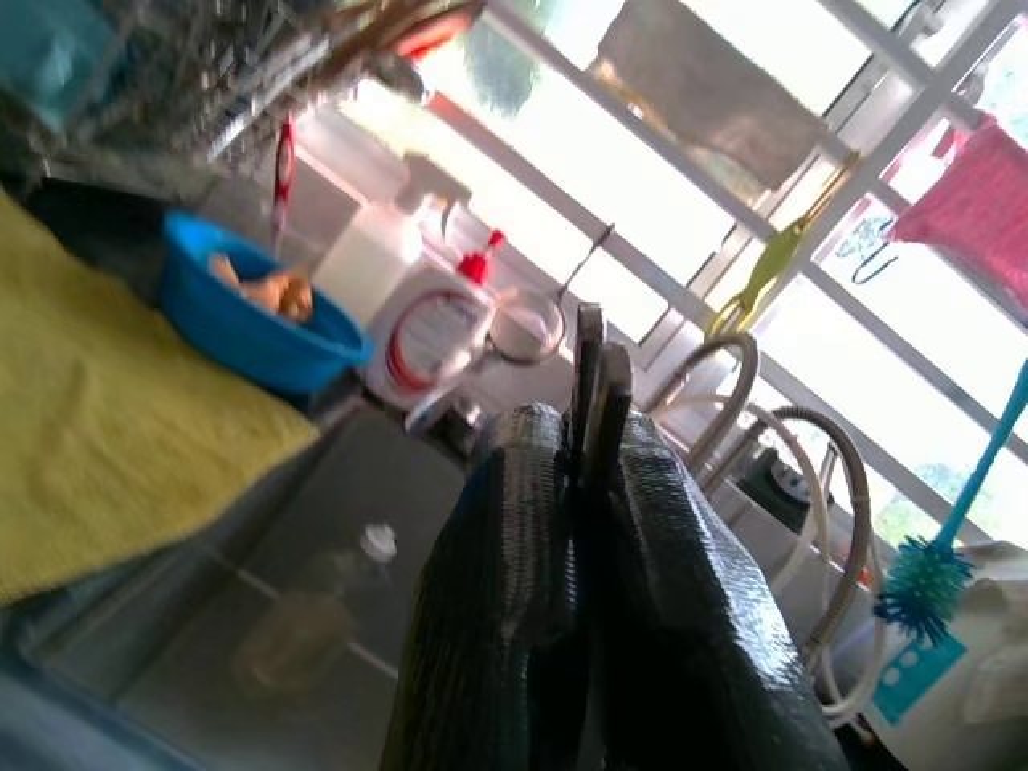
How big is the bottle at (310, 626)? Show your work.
Real size ≈ 17.0 cm
Opposite edges: (253, 693), (392, 531)
Size in pixels = √((392 − 253)² + (693 − 531)²) = 213 px
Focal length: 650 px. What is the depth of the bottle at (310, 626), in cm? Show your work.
Depth = focal length × real size ÷ size in pixels = 650 × 17.0 ÷ 213 = 51.9 cm
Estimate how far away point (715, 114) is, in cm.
63.9
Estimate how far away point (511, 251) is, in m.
0.622
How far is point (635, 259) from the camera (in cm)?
68.6
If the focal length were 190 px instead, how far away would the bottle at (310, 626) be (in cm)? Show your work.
Depth = focal length × real size ÷ size in pixels = 190 × 17.0 ÷ 213 = 15.2 cm
